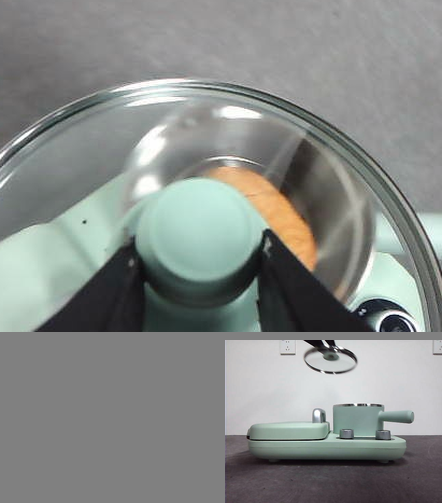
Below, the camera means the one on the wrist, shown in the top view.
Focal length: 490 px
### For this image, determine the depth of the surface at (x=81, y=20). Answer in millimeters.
500 mm.

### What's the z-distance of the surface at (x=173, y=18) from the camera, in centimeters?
51.7 cm.

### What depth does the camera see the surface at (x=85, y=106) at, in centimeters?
17.1 cm.

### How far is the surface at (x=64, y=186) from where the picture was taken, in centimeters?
17.7 cm.

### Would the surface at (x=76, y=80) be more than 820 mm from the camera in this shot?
Nope.

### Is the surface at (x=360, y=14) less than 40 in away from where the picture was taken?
Yep.

